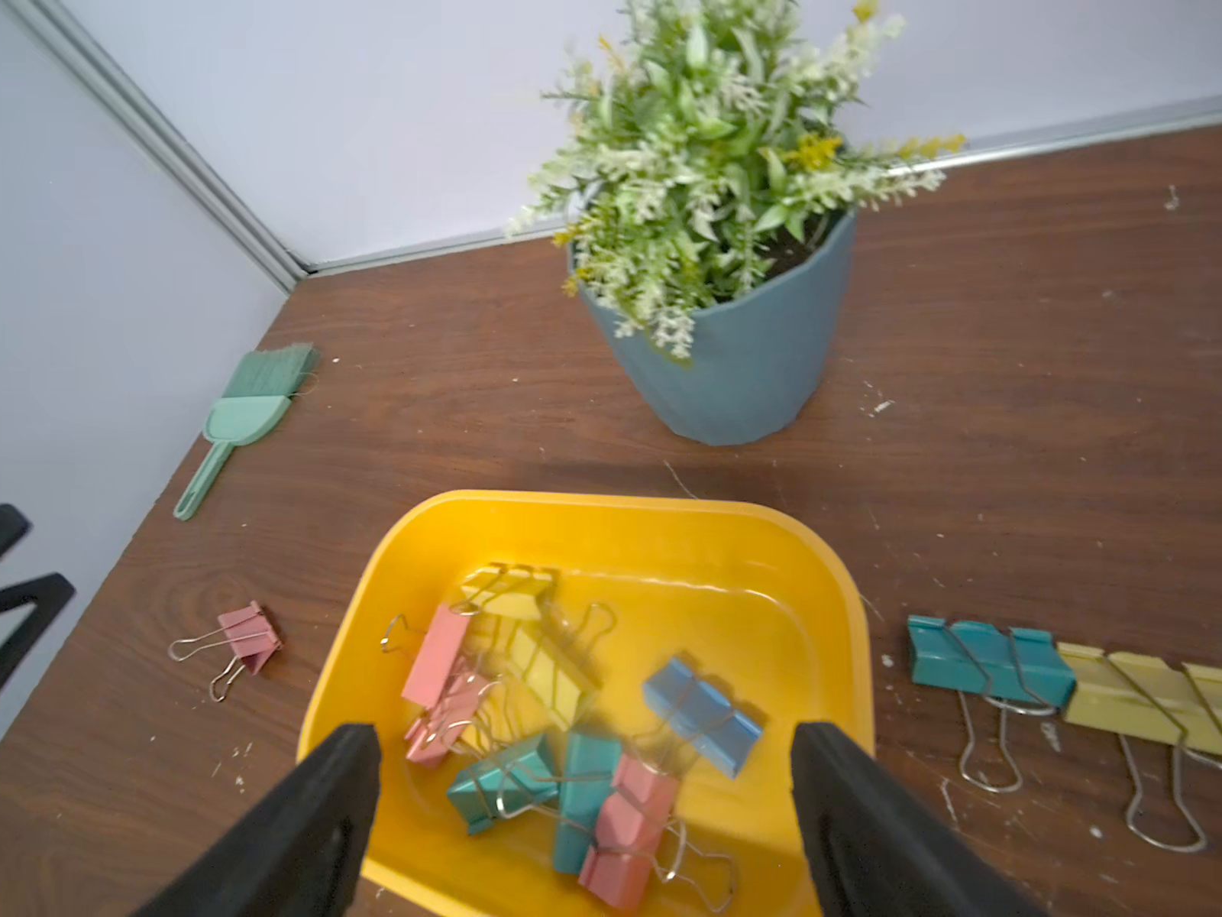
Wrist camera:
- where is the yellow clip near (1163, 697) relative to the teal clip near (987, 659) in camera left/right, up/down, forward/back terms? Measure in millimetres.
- right by 45 millimeters, down by 5 millimeters, back by 25 millimeters
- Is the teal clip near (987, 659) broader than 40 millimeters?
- no
